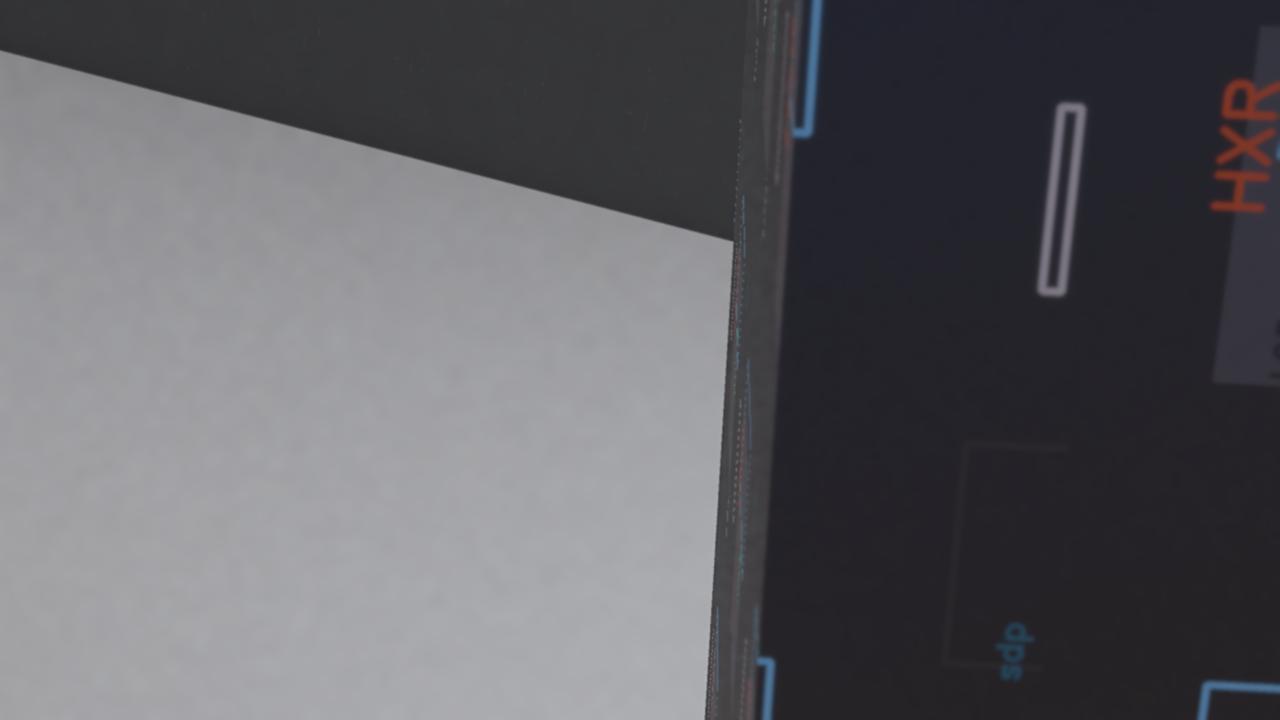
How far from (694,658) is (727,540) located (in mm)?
2009

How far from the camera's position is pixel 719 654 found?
1.222ft

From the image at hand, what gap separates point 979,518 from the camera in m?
0.23

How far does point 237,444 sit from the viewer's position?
2.78 metres

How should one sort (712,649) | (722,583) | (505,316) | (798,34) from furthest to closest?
1. (505,316)
2. (712,649)
3. (722,583)
4. (798,34)

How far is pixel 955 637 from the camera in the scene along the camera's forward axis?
234 mm

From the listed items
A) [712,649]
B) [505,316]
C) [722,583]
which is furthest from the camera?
[505,316]

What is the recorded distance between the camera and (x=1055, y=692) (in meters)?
0.24

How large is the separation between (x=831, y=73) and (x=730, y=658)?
0.397 ft

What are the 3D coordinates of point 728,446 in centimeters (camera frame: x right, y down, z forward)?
(1.3, 1.3, 38.2)

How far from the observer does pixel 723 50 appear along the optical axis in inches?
135.70

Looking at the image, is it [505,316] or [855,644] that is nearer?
[855,644]

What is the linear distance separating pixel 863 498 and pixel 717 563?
187mm

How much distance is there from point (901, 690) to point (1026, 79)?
60mm

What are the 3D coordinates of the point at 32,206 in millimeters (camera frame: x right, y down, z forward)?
(-855, -216, 3535)

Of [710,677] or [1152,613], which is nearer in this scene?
[1152,613]

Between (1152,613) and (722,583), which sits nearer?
(1152,613)

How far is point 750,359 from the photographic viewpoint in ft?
0.99

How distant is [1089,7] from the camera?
212 mm

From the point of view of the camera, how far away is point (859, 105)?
0.22 meters

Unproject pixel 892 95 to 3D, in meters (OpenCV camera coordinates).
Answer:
(0.022, -0.023, 0.216)

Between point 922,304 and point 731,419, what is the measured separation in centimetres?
15.2

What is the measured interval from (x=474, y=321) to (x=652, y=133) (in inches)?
20.42
